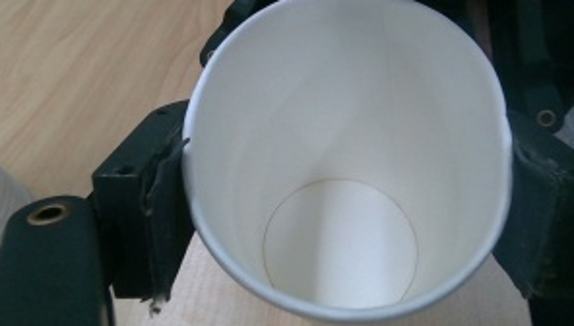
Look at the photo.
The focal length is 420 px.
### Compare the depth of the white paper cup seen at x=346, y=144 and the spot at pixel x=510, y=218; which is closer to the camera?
In the comparison between the white paper cup seen at x=346, y=144 and the spot at pixel x=510, y=218, the closer to the camera is the spot at pixel x=510, y=218.

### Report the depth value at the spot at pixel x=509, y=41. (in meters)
In this image, the depth of the spot at pixel x=509, y=41 is roughly 0.121 meters.

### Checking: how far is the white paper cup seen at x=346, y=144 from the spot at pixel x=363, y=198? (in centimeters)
The actual distance between the white paper cup seen at x=346, y=144 and the spot at pixel x=363, y=198 is close to 2.3 centimeters.

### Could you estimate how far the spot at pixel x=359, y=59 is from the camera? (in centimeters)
The estimated depth of the spot at pixel x=359, y=59 from the camera is 11.7 centimeters.

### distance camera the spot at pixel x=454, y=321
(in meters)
The spot at pixel x=454, y=321 appears at a camera distance of 0.211 meters.

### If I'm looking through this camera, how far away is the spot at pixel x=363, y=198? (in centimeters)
The spot at pixel x=363, y=198 lies at roughly 15.4 centimeters from the camera.

